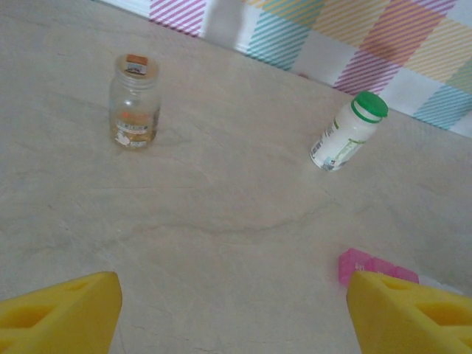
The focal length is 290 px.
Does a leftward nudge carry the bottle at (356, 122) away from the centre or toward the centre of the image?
Toward the centre

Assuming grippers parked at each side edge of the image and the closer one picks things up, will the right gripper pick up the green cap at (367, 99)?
Yes

